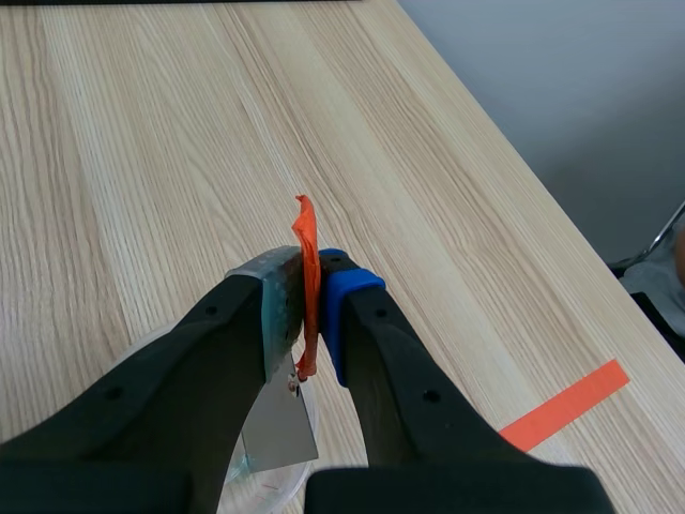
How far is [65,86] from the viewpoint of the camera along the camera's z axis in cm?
34.9

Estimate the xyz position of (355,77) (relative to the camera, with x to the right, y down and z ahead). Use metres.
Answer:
(0.007, -0.187, 0.441)

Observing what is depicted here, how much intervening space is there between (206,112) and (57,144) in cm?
11.8

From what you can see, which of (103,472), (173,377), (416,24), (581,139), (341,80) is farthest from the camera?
(581,139)

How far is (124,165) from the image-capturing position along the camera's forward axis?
12.81 inches

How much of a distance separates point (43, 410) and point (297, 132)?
28.1 centimetres

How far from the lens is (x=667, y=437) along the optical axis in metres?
0.32

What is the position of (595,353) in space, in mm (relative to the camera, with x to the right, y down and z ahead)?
(202, 81, 341)

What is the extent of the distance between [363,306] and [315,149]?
307 mm

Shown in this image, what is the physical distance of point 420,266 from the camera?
1.127 ft

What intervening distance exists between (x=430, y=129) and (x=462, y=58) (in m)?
0.33

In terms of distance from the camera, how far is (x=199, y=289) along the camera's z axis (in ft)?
0.95

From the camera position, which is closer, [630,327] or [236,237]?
[236,237]

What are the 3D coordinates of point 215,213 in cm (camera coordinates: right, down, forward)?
(-10.3, -3.2, 32.3)

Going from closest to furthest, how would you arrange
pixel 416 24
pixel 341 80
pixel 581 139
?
pixel 341 80 < pixel 416 24 < pixel 581 139

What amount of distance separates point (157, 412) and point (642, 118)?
828 millimetres

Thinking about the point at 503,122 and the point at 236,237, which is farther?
the point at 503,122

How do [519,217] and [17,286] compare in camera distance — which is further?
[519,217]

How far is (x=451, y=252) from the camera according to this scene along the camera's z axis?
0.36 metres

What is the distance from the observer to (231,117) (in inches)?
14.76

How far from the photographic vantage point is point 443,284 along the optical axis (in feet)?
1.11

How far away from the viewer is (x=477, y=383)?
0.999 ft

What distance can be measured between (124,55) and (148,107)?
71 millimetres
